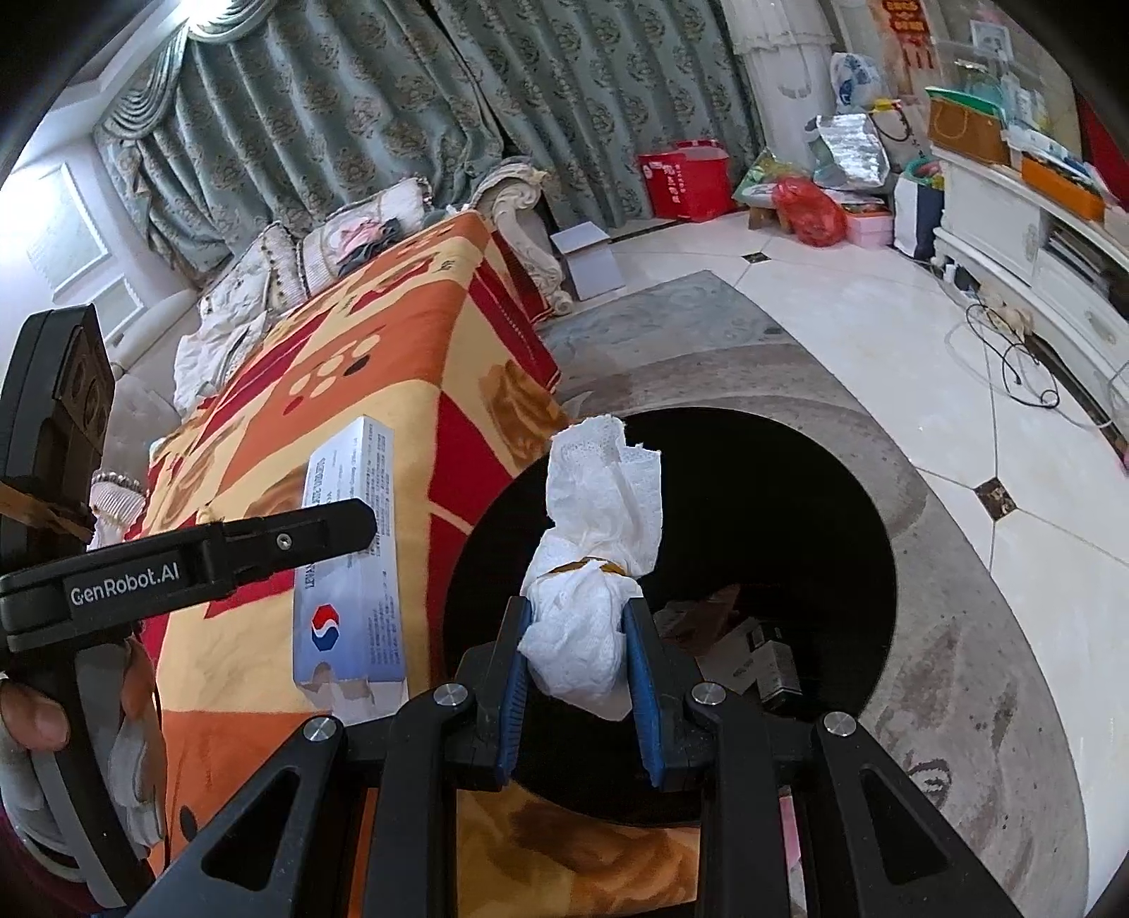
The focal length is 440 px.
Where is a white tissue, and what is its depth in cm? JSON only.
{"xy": [605, 486], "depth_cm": 12.9}
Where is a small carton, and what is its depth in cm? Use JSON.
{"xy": [351, 664], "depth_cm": 13.2}
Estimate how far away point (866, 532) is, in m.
0.158
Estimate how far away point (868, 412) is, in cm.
73.7
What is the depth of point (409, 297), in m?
0.502
